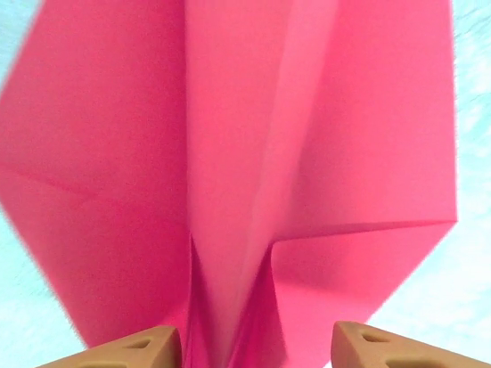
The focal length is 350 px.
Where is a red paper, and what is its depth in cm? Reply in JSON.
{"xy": [227, 171], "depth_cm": 9.3}
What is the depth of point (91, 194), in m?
0.102
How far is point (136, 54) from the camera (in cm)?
9.9
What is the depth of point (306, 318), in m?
0.109
